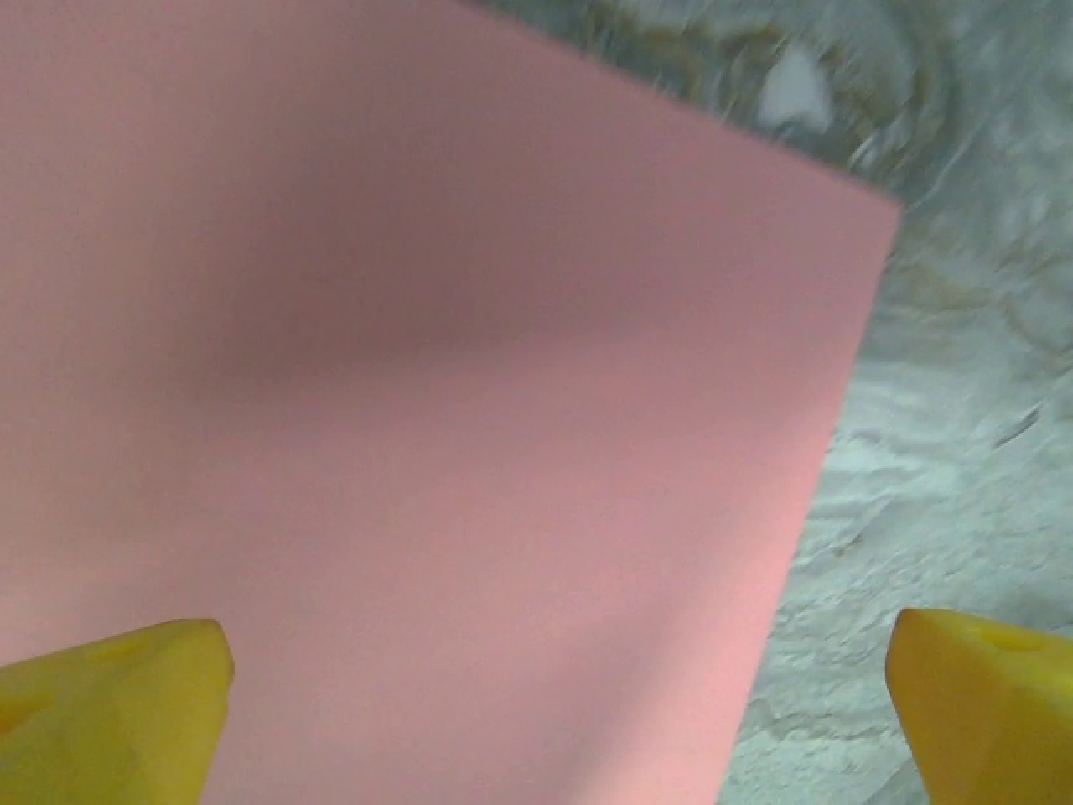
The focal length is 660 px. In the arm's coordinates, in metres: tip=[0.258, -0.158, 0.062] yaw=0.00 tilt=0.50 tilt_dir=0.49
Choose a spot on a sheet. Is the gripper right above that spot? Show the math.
Sheet: at (419, 388)
Spot straight below the gripper: (448, 524)
Error right in the picture: about -0.005 m
Error up in the picture: about 0.029 m
Picture right, in the arm's axes = (cos(yaw), sin(yaw)) = (cos(0.00), sin(0.00)) = (1.000, 0.000)
Picture up, in the arm's axes = (-sin(yaw), cos(yaw)) = (0.000, 1.000)
Move = error right * picture right + error up * picture up = -0.005 * (1.000, 0.000) + 0.029 * (0.000, 1.000) = (-0.005, 0.029) m
Goal = tip + move = (0.258, -0.158) + (-0.005, 0.029) = (0.253, -0.129) m
Length of the move = sqrt((-0.005)^2 + 0.029^2) = 0.029 m
Lined up (within 0.02 m)? 0.029 >= 0.02, so no
